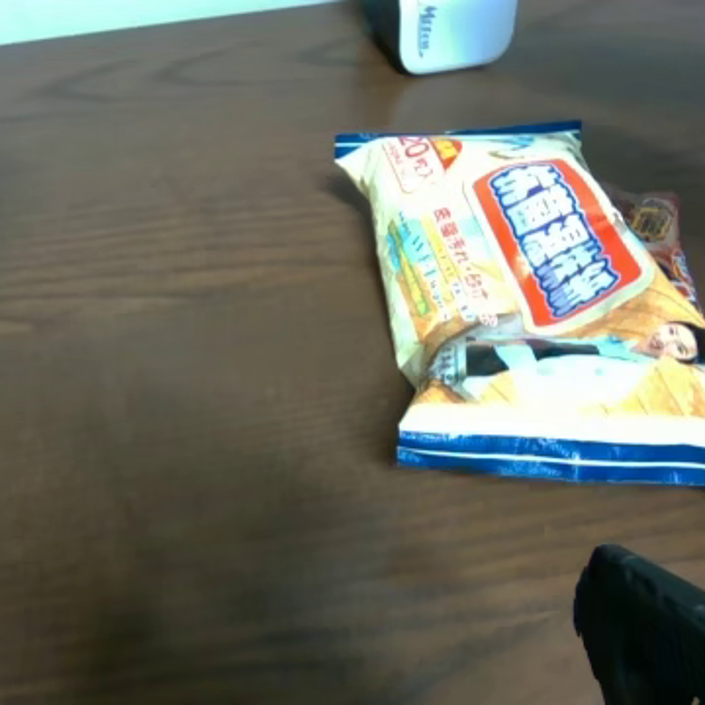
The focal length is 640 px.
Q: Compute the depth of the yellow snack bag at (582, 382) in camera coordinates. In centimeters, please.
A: about 20.9cm
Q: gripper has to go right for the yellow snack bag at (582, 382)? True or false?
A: true
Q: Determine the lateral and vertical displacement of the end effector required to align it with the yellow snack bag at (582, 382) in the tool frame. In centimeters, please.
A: 10.4cm right / 2.8cm down
